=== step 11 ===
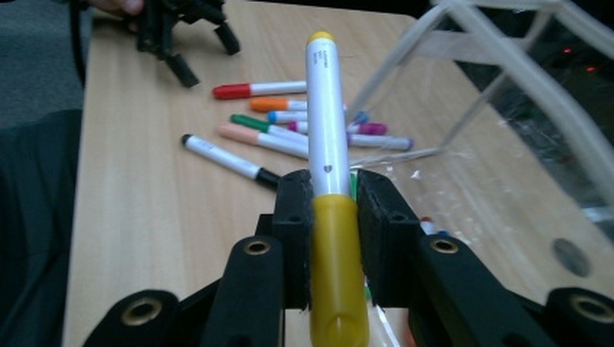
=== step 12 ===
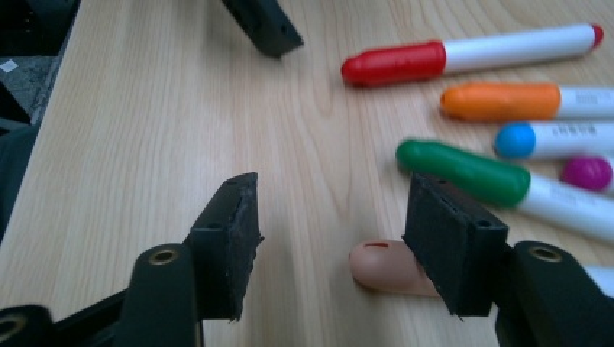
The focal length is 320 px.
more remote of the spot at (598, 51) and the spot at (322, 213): the spot at (598, 51)
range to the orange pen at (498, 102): 13 centimeters
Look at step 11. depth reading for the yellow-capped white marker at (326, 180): 11 centimeters
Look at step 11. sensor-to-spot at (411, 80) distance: 53 centimeters
